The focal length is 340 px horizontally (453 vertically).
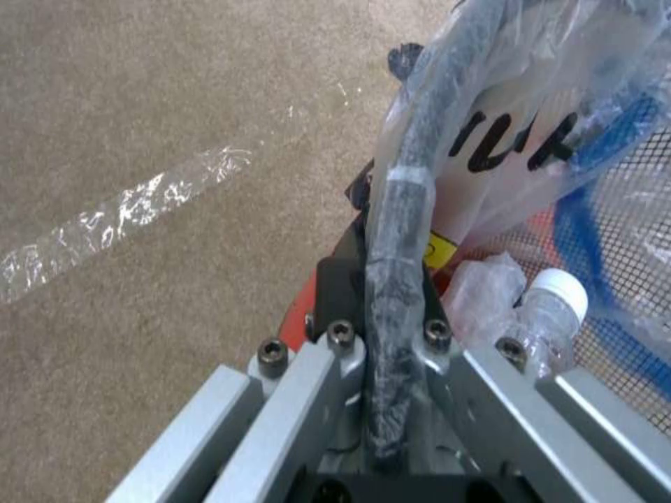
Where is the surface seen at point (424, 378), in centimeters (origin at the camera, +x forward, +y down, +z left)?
(9.9, 2.8, -2.6)

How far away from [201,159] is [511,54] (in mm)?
443

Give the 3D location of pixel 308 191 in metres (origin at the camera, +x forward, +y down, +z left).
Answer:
(0.521, -0.067, 0.039)

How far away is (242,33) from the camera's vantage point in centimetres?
59.8

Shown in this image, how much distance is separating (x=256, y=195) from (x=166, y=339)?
0.619 feet

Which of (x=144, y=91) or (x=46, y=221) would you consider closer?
(x=46, y=221)

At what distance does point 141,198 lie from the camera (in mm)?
435

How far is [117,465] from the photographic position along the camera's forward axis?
0.343 m

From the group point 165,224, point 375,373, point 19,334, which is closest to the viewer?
point 375,373

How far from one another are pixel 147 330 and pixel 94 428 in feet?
0.285

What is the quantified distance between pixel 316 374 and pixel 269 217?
41.7cm

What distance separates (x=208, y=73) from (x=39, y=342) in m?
0.354

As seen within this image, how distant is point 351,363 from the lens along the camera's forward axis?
97mm

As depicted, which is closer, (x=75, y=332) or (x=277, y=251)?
(x=75, y=332)

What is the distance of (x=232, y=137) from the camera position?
0.516 meters

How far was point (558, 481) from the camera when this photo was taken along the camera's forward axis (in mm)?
64

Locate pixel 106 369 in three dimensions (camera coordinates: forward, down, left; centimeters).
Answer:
(36.8, 9.7, 24.8)

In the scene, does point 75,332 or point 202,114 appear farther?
point 202,114

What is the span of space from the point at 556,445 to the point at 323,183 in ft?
1.583

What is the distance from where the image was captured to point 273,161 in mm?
523

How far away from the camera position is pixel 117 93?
0.472m

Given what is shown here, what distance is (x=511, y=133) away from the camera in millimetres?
151

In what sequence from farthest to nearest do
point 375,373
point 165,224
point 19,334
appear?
point 165,224, point 19,334, point 375,373
